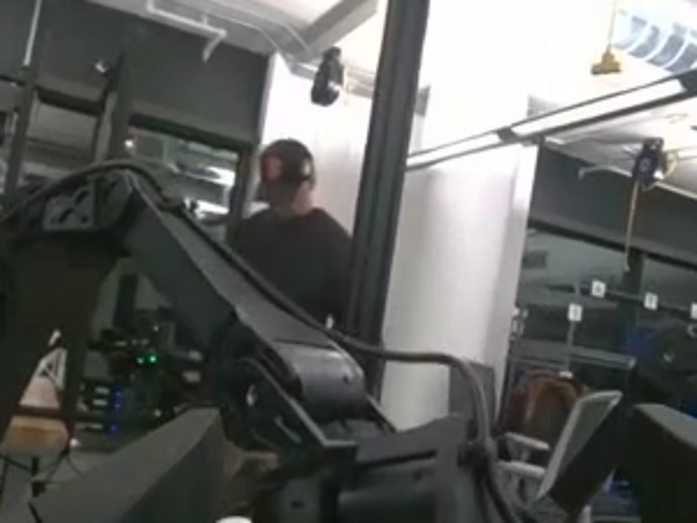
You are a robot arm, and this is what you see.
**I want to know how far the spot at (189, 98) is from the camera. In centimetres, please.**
485.7 cm

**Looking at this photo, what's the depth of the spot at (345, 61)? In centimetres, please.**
460.5 cm

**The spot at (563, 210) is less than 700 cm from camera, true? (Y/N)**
Y

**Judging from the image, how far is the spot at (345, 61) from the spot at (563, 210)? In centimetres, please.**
177.3 cm

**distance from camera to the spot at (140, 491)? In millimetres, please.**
76 mm

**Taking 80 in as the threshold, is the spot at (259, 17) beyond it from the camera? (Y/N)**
Y

